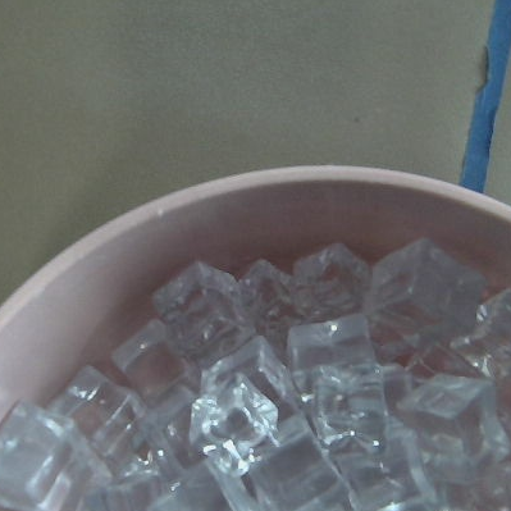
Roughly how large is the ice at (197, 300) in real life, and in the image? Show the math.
Real size ~ 3.1 cm
Edges: (185, 269), (221, 358)
Size in pixels = sqrt((221 - 185)**2 + (358 - 269)**2) = 96 px
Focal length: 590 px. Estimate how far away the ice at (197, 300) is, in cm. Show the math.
Depth = focal length * real size / size in pixels = 590 * 3.1 / 96 = 19.1 cm
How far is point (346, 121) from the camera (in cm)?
23.4
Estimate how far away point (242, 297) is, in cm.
18.7
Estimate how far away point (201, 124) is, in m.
0.231
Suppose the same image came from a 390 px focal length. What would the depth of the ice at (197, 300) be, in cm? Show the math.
Depth = focal length * real size / size in pixels = 390 * 3.1 / 96 = 12.6 cm
